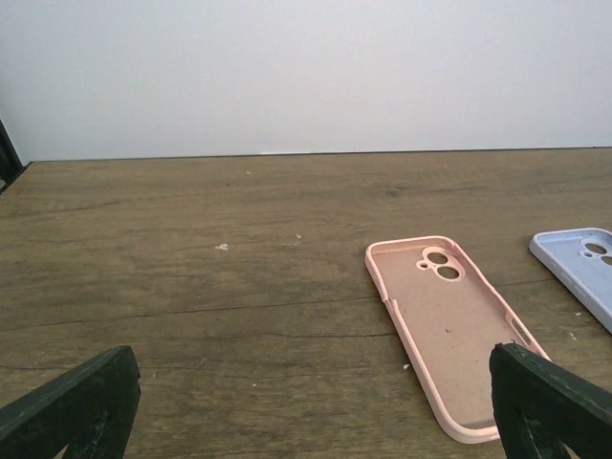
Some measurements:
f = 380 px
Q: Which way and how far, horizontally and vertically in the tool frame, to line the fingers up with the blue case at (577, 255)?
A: Move the gripper 21.9 centimetres right and 7.4 centimetres down.
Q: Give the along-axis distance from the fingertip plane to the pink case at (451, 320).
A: I'd say 12.7 centimetres.
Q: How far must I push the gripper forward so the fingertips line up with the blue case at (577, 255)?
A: I'd say 19.7 centimetres.
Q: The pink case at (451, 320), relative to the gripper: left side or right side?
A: That's right.
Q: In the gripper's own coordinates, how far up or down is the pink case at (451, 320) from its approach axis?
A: Go 8.4 centimetres down.
